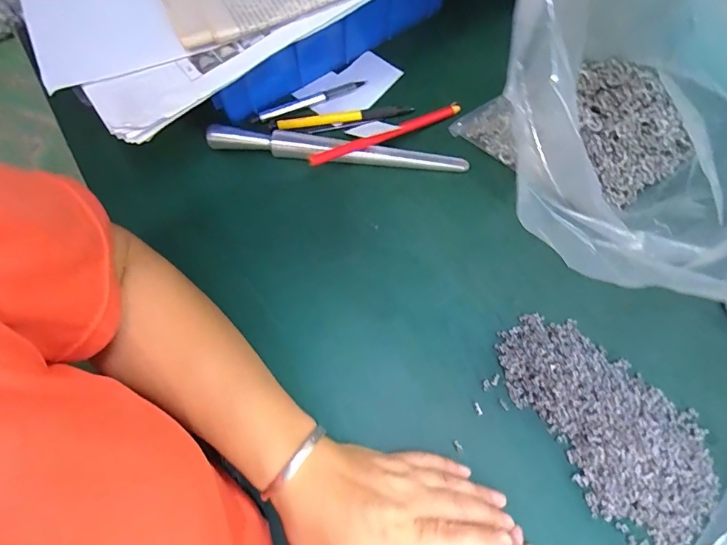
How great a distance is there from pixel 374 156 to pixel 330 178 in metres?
0.046

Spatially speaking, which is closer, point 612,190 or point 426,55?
point 612,190

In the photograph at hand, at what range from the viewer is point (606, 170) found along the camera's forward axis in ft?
1.244

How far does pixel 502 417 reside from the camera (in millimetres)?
321

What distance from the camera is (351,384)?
335mm

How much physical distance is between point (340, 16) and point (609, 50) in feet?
0.809

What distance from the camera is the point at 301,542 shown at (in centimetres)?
24.2

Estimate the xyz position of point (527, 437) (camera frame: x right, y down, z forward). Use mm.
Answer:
(125, 126, 316)

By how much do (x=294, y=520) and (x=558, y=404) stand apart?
20.8cm

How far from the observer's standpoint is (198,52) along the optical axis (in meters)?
0.327

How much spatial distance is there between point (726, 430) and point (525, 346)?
16.4cm

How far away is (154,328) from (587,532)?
1.101 feet

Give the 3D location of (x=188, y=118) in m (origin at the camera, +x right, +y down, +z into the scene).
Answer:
(-0.172, -0.152, 0.406)

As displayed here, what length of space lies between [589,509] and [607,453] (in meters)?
0.044

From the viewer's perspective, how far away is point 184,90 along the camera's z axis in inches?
12.25

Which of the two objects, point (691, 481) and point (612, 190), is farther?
point (612, 190)

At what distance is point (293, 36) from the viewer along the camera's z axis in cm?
32.7

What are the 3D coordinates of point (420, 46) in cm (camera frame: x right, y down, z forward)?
(6.1, -24.0, 43.6)

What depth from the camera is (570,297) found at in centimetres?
34.4

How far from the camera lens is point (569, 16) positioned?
221mm

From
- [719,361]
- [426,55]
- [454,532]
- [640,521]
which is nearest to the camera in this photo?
[454,532]

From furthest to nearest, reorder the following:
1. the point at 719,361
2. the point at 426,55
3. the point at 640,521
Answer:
the point at 426,55 > the point at 719,361 > the point at 640,521

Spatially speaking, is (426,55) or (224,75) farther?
(426,55)
